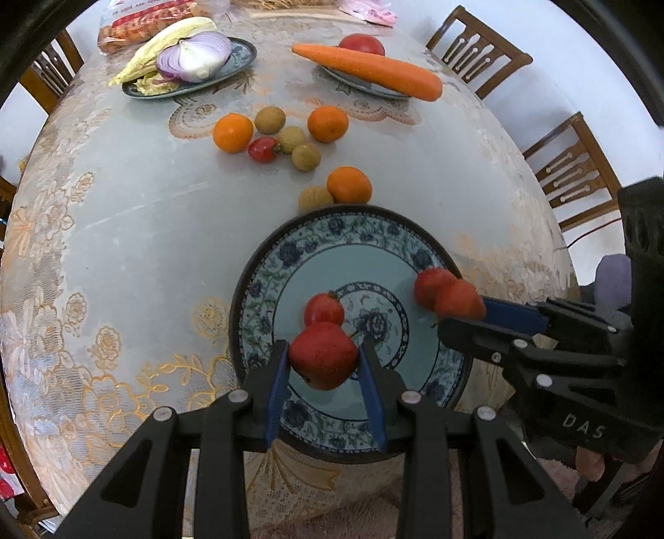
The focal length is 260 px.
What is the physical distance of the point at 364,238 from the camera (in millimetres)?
183

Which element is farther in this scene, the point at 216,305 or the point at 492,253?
the point at 492,253

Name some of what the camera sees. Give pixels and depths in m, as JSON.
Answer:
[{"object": "blue plate", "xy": [265, 265], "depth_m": 0.155}]

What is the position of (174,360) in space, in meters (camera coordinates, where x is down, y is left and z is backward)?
(0.051, 0.097, -0.142)

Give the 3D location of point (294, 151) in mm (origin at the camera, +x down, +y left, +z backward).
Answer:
(-103, 21, -179)

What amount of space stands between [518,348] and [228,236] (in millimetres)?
186

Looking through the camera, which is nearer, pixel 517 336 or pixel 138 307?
pixel 517 336

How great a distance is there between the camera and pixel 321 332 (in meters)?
0.112

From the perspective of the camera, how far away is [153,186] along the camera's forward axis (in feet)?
0.545

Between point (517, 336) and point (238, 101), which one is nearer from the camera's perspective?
point (517, 336)

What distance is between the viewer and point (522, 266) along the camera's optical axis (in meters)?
0.239

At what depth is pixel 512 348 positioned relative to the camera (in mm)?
87

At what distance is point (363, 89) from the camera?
0.234 metres

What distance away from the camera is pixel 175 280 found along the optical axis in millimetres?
155

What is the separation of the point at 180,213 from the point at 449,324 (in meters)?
0.195

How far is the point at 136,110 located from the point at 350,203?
270 mm

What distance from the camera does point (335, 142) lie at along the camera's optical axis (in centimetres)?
21.5

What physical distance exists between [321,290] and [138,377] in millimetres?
143
